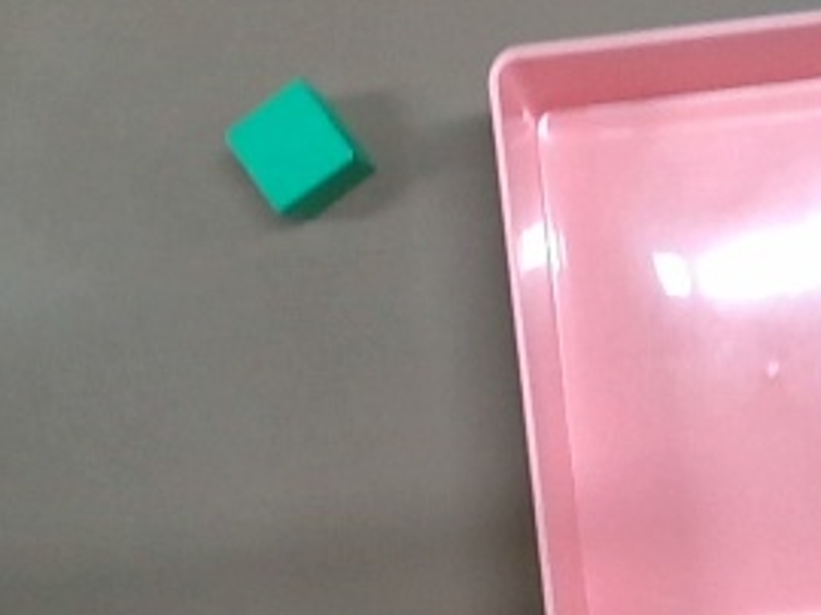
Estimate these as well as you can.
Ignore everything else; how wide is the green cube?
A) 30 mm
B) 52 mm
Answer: B
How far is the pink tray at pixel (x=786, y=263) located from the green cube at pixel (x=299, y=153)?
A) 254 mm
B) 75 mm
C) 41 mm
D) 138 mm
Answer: A
